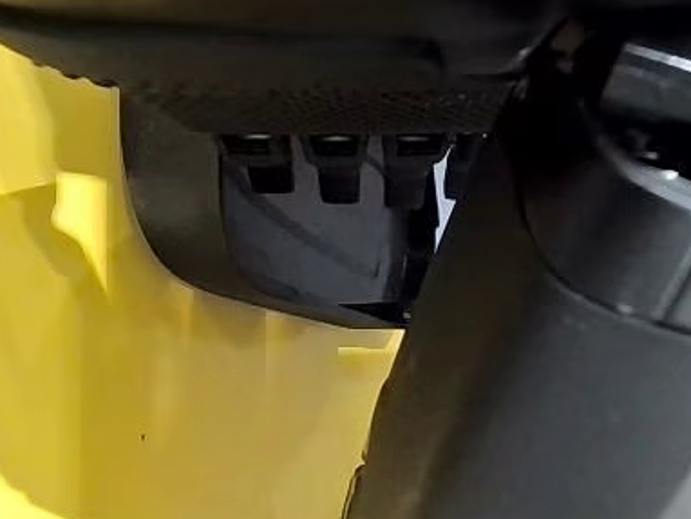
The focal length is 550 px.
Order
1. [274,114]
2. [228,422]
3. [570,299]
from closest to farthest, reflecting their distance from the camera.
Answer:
[570,299] → [274,114] → [228,422]

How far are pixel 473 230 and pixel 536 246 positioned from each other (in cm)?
1.0

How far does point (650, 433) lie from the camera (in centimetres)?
6.1

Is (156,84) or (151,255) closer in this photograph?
(156,84)

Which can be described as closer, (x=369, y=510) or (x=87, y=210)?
(x=369, y=510)

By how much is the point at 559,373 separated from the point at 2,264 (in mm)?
117

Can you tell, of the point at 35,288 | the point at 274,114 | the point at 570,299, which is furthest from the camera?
the point at 35,288

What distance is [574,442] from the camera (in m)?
0.06

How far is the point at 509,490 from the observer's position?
0.225 ft

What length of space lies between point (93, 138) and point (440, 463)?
125mm

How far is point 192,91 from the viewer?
0.07m

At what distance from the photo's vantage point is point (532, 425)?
64 mm

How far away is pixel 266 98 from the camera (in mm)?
74

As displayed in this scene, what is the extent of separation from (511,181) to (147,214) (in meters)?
0.12

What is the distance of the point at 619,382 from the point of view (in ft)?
0.19

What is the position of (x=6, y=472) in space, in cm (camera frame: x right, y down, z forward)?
(-7.0, 4.4, 12.1)

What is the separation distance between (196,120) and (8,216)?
6.7 centimetres

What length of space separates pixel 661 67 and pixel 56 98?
135 mm

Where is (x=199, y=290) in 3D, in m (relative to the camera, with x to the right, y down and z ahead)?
(-0.048, 0.010, 0.187)

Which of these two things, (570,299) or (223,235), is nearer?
(570,299)

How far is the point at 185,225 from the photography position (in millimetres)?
160

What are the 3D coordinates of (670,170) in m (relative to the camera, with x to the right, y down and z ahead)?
(0.032, -0.009, 0.052)

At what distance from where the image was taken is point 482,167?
67 mm
